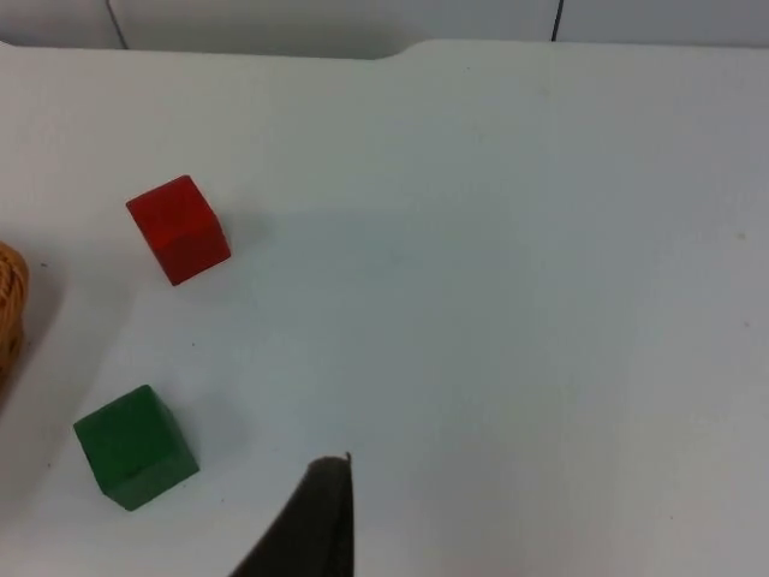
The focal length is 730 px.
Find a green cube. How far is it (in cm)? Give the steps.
Position in the image: (135, 446)
Edges: (109, 403), (160, 494)
Size in pixels = sqrt((160 - 109)^2 + (494 - 403)^2) = 104 px
Actual size: about 6.7 cm
Depth = focal length * actual size / size in pixels = 730 * 6.7 / 104 = 47.0 cm
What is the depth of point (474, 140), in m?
0.604
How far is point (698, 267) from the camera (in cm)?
53.9
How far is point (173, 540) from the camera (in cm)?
45.4
